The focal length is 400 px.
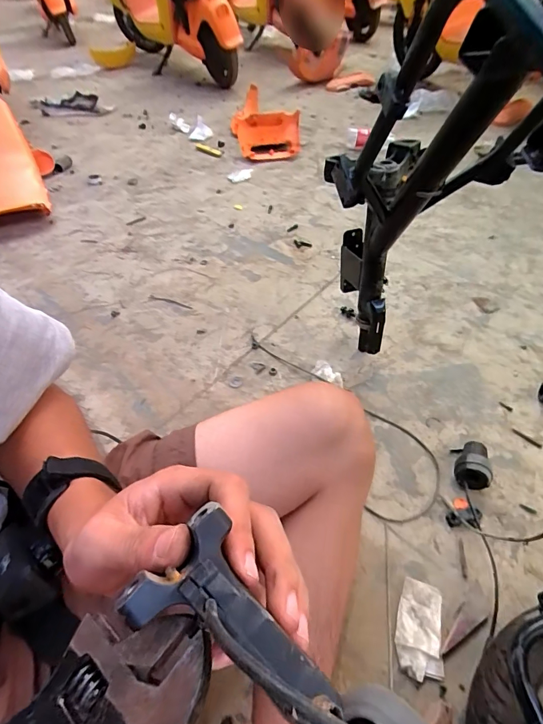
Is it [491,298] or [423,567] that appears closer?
[423,567]

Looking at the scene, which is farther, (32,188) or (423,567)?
(32,188)

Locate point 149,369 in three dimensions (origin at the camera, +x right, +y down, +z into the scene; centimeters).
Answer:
(-24.5, 1.4, 80.5)

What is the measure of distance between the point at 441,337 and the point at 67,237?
40.15 inches

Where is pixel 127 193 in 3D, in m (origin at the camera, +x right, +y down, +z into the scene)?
(-0.457, -0.534, 1.267)

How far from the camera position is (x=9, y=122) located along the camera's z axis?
4.145 feet

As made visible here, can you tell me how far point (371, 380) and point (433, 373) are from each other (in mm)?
124

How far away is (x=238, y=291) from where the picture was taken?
956 mm

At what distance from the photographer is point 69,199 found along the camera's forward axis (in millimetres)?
1268

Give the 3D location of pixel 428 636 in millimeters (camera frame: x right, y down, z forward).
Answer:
(192, 337, 491)

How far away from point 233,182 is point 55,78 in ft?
4.86

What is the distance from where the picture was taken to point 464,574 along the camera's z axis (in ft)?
1.76

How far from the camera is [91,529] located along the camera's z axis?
0.612 feet

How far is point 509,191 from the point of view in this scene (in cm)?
128.7

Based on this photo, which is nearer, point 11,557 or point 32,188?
point 11,557

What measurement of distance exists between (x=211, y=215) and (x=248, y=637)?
117.3 centimetres

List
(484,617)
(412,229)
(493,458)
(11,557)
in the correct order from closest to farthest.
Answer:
1. (11,557)
2. (484,617)
3. (493,458)
4. (412,229)

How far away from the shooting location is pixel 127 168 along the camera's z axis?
1.37 m

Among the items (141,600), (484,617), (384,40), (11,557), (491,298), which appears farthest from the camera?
(384,40)

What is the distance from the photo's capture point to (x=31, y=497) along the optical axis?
278mm

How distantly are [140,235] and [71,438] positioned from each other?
0.91 meters

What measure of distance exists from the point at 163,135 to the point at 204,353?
1.08 meters

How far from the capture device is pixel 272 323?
89.0cm
